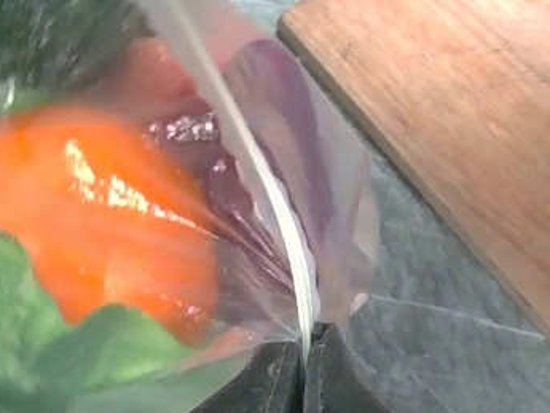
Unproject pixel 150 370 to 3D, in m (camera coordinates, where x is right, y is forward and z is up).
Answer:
(-0.029, 0.166, -0.039)

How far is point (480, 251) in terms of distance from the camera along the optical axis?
1.159 ft

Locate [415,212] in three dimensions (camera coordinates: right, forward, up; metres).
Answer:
(0.076, 0.369, -0.004)

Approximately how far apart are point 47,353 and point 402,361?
0.211m

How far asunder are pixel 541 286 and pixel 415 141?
10.1cm

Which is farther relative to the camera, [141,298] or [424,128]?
[424,128]

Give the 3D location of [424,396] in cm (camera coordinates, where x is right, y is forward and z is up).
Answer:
(7.5, 33.8, -9.5)

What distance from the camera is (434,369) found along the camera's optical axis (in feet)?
1.123

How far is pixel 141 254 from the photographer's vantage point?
176 mm

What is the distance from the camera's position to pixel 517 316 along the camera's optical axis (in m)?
0.354

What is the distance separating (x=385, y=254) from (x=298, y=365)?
0.249 m

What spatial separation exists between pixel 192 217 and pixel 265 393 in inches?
3.18

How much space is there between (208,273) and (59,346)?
0.042m

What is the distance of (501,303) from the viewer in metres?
0.356

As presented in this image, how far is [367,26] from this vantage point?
38.7cm

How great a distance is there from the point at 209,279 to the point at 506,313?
23.4 cm

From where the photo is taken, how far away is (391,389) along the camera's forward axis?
338 mm

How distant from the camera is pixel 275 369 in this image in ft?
0.366

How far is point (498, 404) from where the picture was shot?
0.339 m
